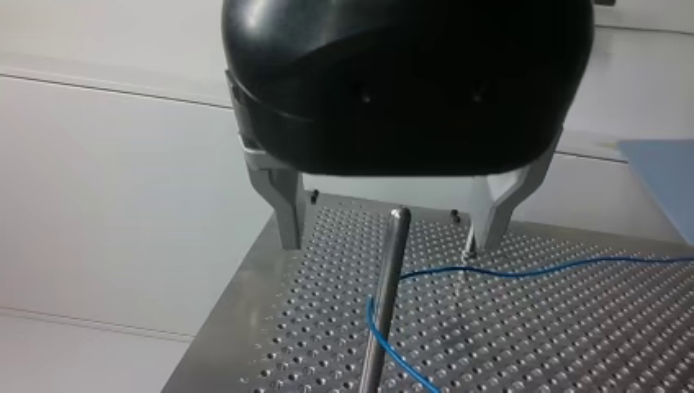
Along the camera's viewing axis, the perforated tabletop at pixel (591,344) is 17.9 inches out.
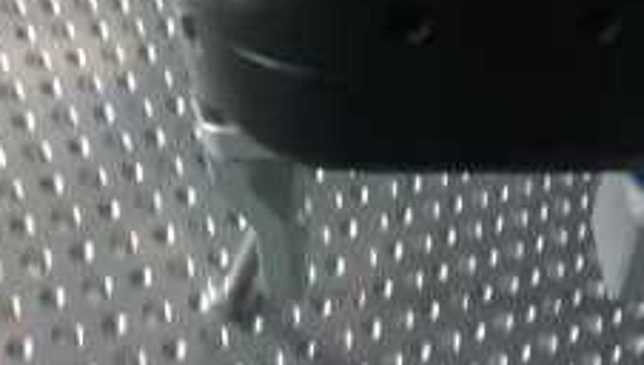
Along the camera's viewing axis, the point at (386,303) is 12.5 inches out.
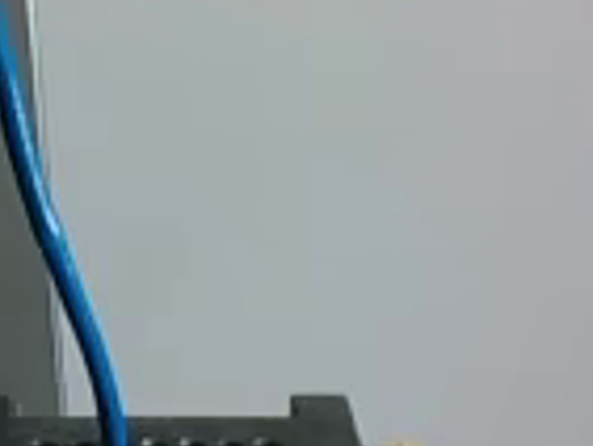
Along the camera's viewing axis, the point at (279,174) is 41.8 inches out.
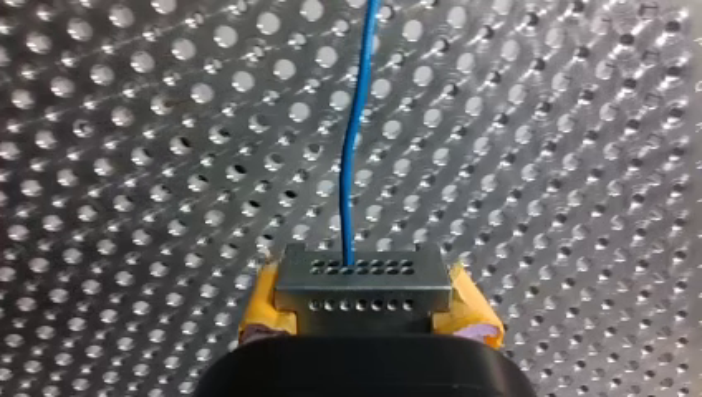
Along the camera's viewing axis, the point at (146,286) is 10.8 inches out.
